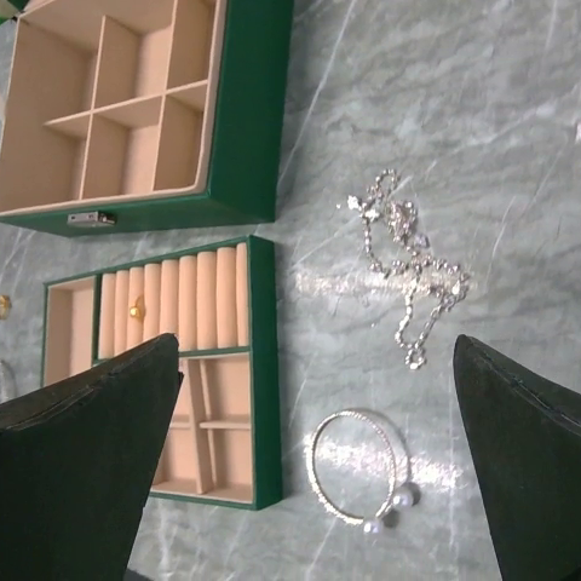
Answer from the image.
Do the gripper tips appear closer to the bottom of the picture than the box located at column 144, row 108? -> yes
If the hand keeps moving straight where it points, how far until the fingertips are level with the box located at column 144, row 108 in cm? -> 24
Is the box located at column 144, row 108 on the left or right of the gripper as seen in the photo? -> left
